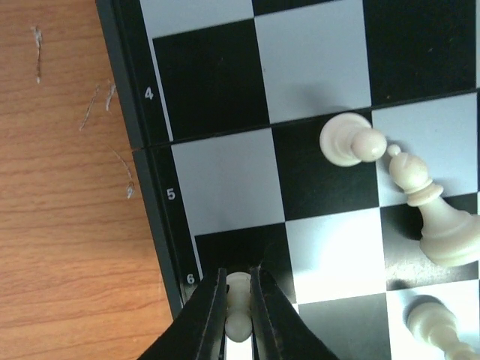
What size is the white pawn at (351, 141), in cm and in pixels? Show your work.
Actual size ≈ 1.6 cm
Endpoints: (332, 163), (369, 123)
Size in the image = √((369 − 332)² + (163 − 123)²) = 54 px
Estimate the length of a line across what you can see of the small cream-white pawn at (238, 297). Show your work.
Actual size ≈ 2.3 cm
Endpoints: (238, 272), (238, 342)
Size in the image = 342 − 272 = 70 px
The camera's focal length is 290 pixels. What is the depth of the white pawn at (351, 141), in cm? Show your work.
Distance = focal length × actual size ÷ size in the image = 290 × 1.6 ÷ 54 = 8.6 cm
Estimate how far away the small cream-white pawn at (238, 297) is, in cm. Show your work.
Distance = focal length × actual size ÷ size in the image = 290 × 2.3 ÷ 70 = 9.5 cm
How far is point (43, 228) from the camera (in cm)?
12.0
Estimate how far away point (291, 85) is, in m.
0.09
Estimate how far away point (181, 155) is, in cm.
9.6
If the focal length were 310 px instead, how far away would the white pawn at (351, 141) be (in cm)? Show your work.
Distance = focal length × actual size ÷ size in the image = 310 × 1.6 ÷ 54 = 9.2 cm
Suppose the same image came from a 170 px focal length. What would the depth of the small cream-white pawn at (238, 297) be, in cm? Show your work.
Distance = focal length × actual size ÷ size in the image = 170 × 2.3 ÷ 70 = 5.6 cm
